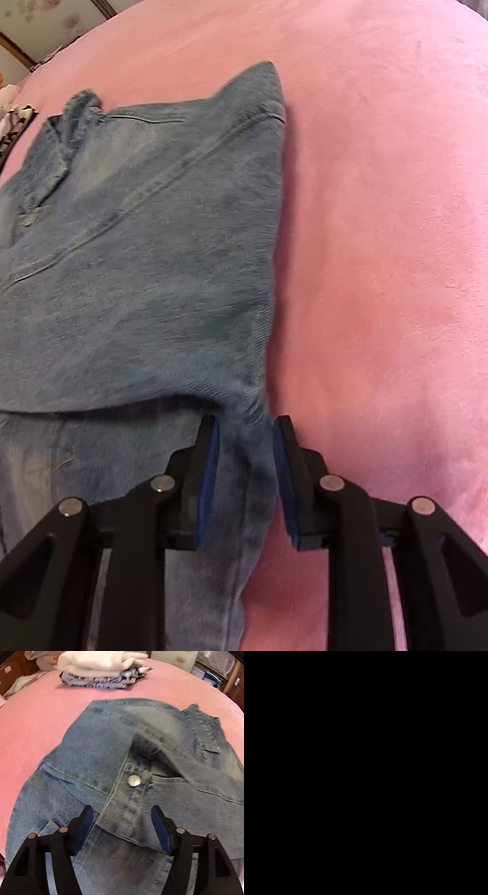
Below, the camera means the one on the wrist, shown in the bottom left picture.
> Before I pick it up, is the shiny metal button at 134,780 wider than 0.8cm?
yep
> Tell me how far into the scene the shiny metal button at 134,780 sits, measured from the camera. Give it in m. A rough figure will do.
~0.17m
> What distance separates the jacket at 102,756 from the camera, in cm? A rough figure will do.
~18cm
